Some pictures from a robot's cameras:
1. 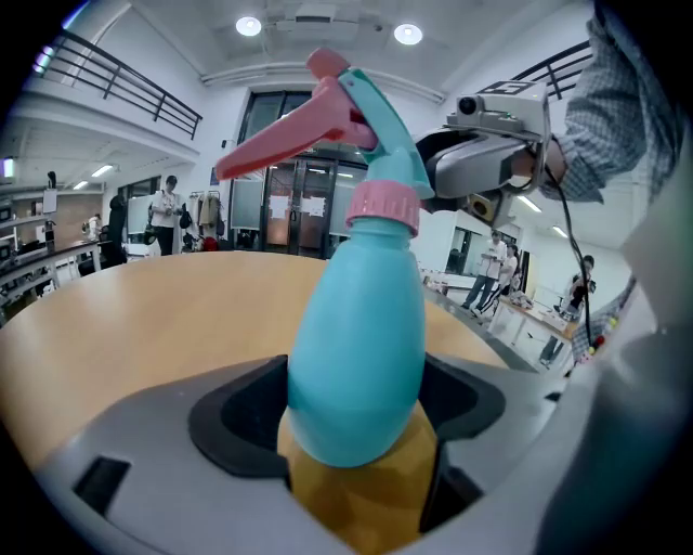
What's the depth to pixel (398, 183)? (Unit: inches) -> approx. 2.4 in
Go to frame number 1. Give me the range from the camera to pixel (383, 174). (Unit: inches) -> approx. 2.5 in
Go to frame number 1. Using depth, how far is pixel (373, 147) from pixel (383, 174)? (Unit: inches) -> approx. 0.7 in
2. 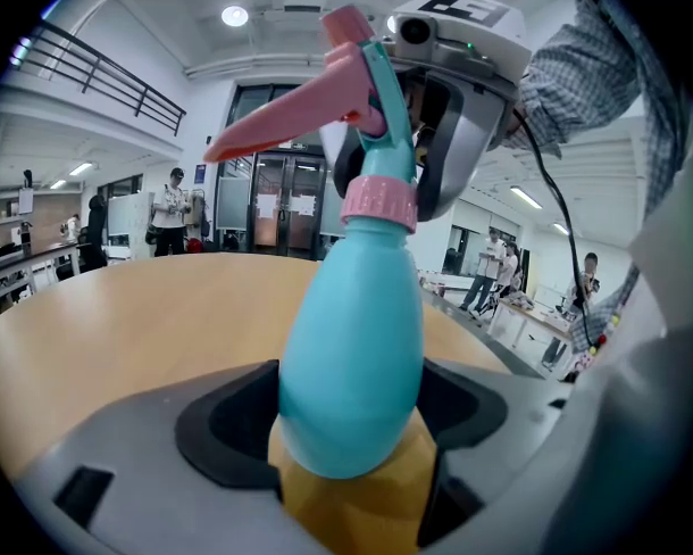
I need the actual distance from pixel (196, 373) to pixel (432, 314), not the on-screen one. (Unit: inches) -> approx. 15.4 in
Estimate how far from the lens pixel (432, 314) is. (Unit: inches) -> approx. 13.4 in
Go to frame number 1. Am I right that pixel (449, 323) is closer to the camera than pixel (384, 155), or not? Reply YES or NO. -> NO
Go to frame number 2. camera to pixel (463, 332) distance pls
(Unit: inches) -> approx. 10.9 in
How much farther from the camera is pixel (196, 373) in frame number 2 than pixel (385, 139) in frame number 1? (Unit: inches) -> 1.9 in
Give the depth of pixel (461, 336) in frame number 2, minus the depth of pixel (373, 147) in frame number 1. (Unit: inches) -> 7.8 in
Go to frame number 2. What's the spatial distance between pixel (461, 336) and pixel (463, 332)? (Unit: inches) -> approx. 0.7 in
